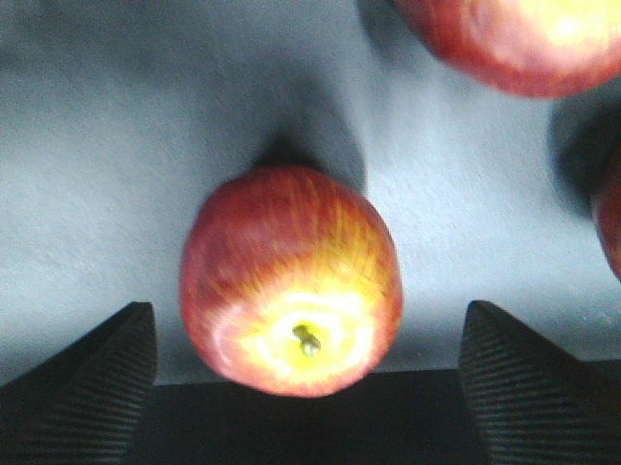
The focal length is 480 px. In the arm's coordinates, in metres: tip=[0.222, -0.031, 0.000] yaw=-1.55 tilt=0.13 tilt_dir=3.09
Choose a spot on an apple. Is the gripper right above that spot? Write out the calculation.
Apple: at (281, 270)
Going straight down, the gripper lands at: (309, 295)
Gap right in the image ~ -0.008 m
Gap up in the image ~ 0.006 m
Image right, in the arm's axes = (cos(yaw), sin(yaw)) = (cos(-1.55), sin(-1.55)) = (0.021, -1.000)
Image up, in the arm's axes = (-sin(yaw), cos(yaw)) = (1.000, 0.021)
Move = gap right * image right + gap up * image up = -0.008 * (0.021, -1.000) + 0.006 * (1.000, 0.021) = (0.006, 0.008) m
Goal = tip + move = (0.222, -0.031) + (0.006, 0.008) = (0.228, -0.023) m
Distance to move = sqrt(0.006**2 + 0.008**2) = 0.010 m
Lined up (within 0.02 m)? 0.010 < 0.02, so yes
